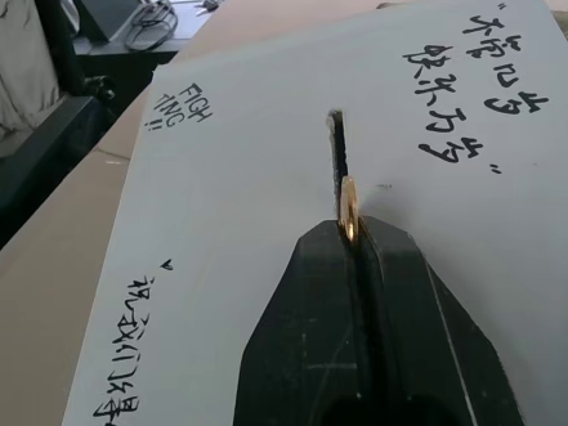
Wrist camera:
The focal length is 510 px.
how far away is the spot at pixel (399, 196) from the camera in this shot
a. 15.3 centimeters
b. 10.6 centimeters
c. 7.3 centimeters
b
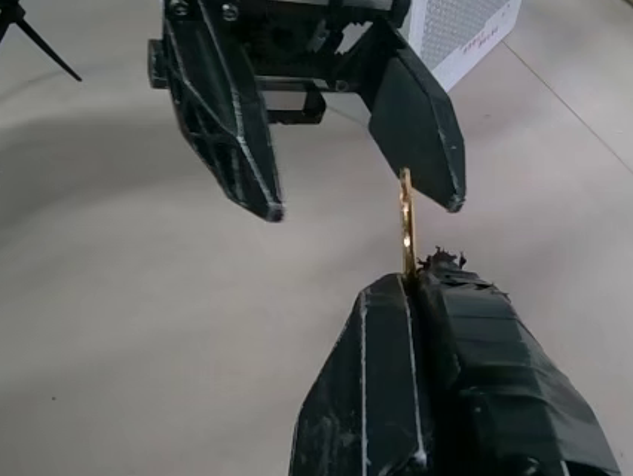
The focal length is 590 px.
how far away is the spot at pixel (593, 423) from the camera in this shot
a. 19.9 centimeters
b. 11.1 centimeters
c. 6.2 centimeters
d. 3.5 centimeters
c
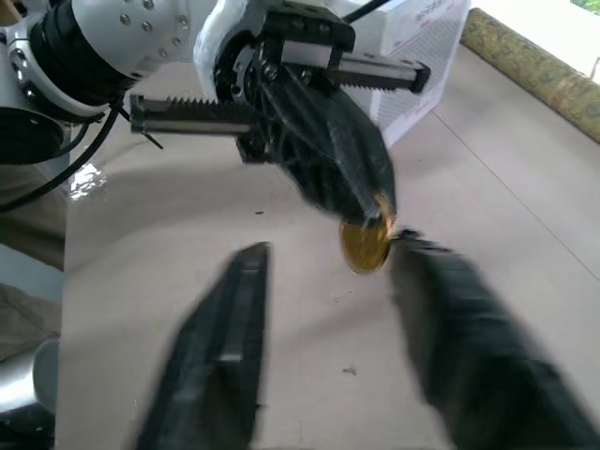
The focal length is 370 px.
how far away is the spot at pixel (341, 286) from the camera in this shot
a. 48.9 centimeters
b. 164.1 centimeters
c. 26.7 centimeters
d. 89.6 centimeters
c
